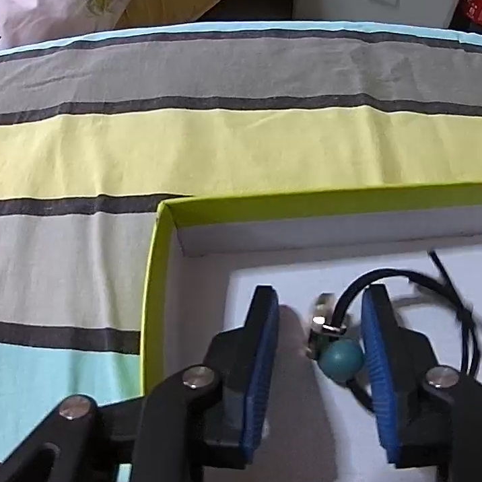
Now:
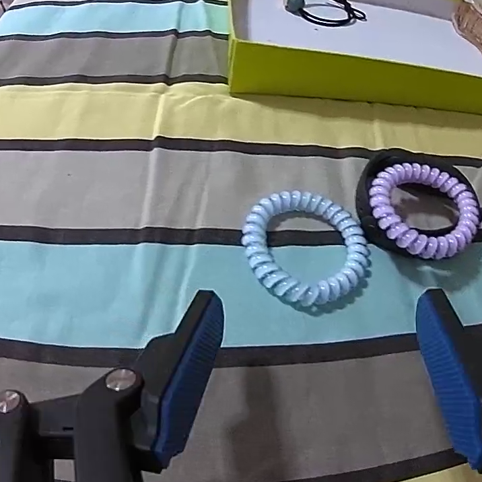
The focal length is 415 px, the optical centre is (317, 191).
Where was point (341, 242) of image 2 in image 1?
out of view
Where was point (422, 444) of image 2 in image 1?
out of view
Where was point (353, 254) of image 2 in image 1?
out of view
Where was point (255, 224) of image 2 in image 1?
out of view
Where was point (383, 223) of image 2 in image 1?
out of view
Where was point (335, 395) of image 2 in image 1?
out of view
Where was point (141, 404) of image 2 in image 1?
on the gripper
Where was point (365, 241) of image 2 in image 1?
out of view
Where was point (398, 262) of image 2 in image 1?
out of view
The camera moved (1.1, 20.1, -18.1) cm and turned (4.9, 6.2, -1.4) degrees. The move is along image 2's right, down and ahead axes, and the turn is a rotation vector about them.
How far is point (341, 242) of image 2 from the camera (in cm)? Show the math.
Same point in image 1: out of view, so can't triangulate
Depth ≈ 18.2 cm
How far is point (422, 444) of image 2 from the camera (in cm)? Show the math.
Same point in image 1: out of view, so can't triangulate
Depth ≈ 13.1 cm
